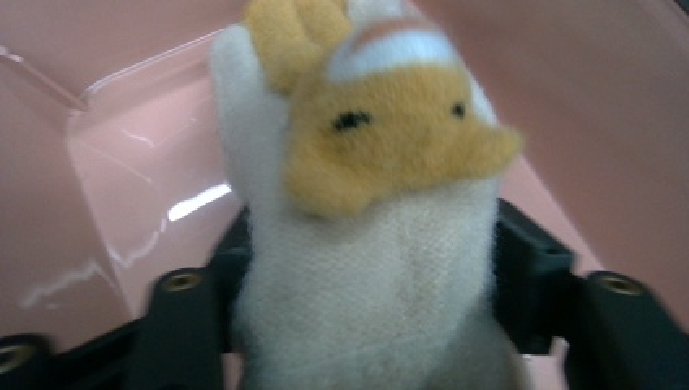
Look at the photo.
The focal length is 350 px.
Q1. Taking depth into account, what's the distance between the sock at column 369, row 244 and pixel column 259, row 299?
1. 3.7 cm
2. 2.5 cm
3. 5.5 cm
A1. 2. 2.5 cm

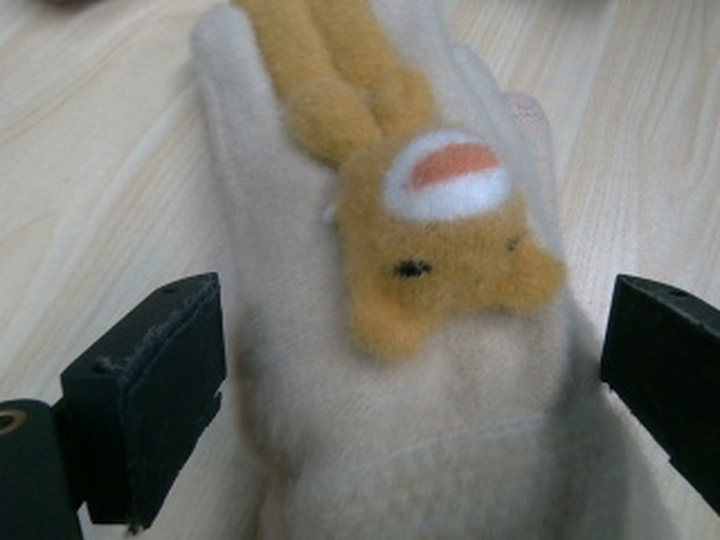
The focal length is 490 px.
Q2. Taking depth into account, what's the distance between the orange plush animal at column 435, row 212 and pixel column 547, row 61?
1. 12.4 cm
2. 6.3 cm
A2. 1. 12.4 cm

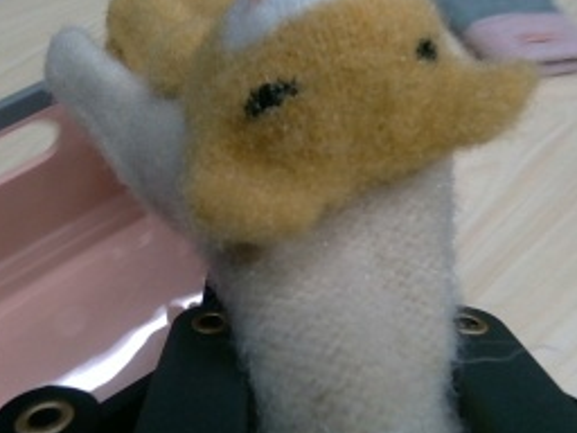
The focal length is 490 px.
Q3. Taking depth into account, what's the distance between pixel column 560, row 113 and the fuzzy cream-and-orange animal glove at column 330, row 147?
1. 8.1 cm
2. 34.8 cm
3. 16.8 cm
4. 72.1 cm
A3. 2. 34.8 cm

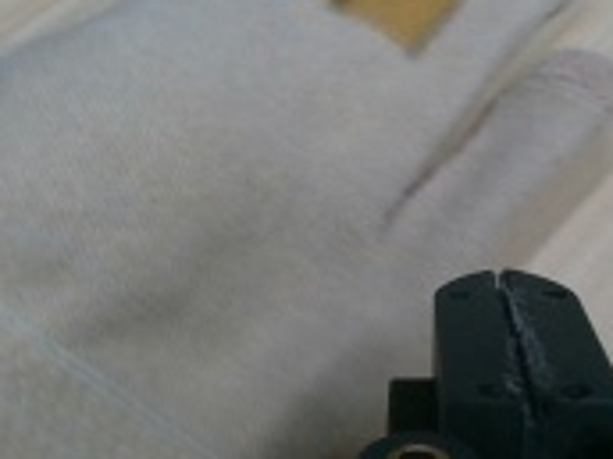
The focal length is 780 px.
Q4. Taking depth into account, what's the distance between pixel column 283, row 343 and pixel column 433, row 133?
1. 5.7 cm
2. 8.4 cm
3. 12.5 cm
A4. 1. 5.7 cm

